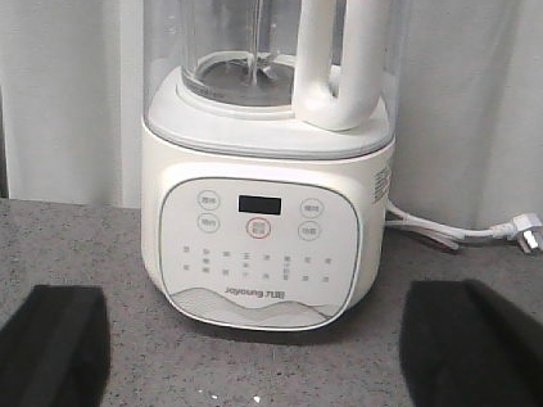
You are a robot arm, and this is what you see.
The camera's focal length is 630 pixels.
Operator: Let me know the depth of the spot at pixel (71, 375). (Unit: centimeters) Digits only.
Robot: 8.8
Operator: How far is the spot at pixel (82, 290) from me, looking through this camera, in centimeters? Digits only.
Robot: 10.7
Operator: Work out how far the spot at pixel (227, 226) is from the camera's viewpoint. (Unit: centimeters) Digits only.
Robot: 45.6
